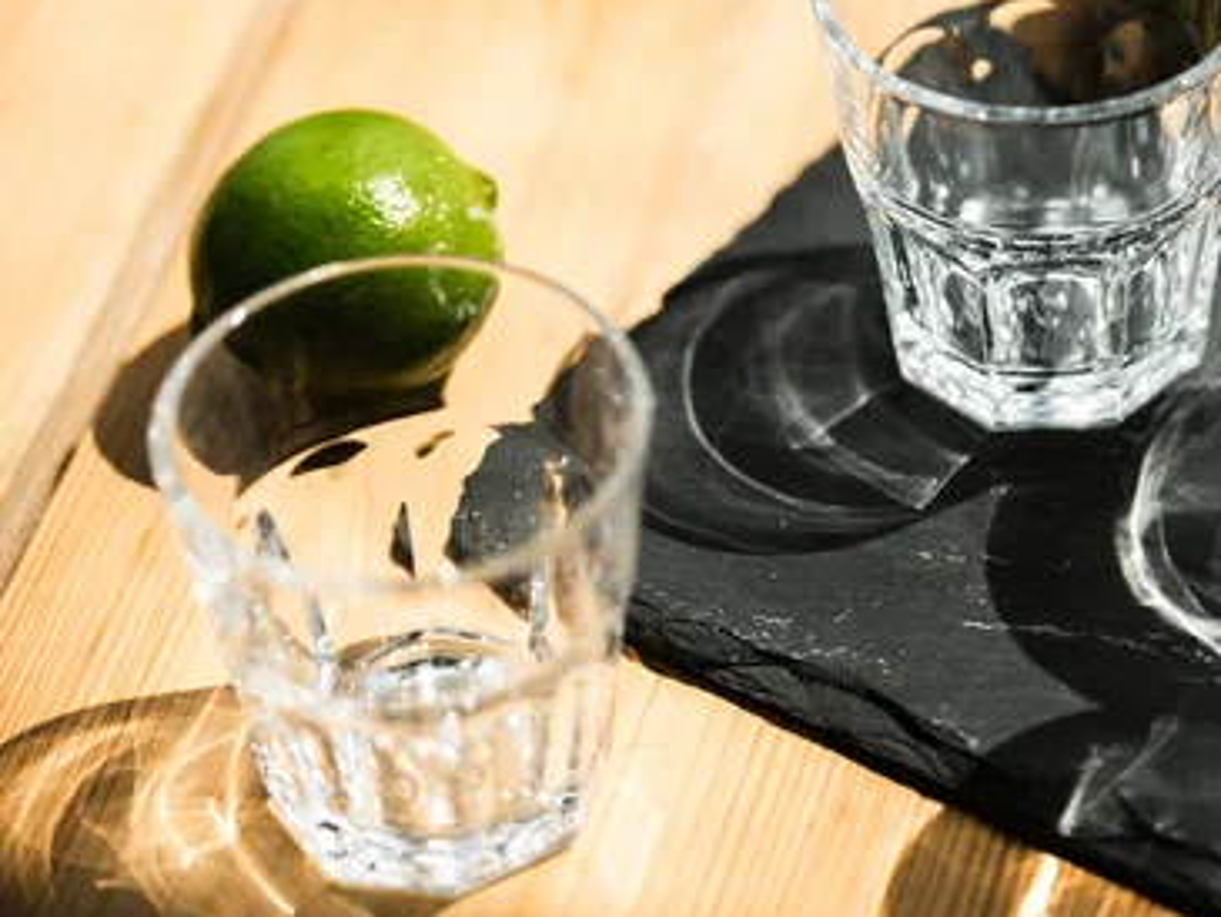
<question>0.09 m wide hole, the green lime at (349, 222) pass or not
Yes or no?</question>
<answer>Yes</answer>
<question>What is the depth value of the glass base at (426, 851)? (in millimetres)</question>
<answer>Around 736 mm</answer>
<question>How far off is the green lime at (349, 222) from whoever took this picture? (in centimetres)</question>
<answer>Around 80 cm</answer>
